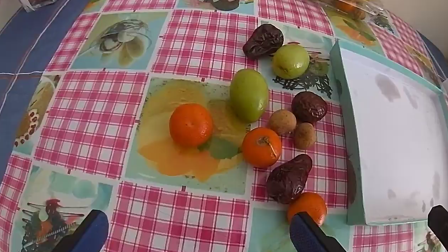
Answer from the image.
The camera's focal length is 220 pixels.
For someone opposite the camera, to bring the orange at (190, 121) closer to the dark wrinkled fruit at (287, 180), should I say move it to your left or right?
A) right
B) left
B

Treating the image as a 2D array with row 0 at the bottom, is the orange at (190, 121) in a higher-numbered row than the dark wrinkled fruit at (287, 180)?
A) yes
B) no
A

Scanning this photo from bottom to top, which do you reach first, the dark wrinkled fruit at (287, 180) or the orange at (190, 121)?
A) the orange
B) the dark wrinkled fruit
B

Wedging a spacer between the orange at (190, 121) and the dark wrinkled fruit at (287, 180), should it be placed just left or right of the dark wrinkled fruit at (287, 180) in the image?
A) right
B) left
B

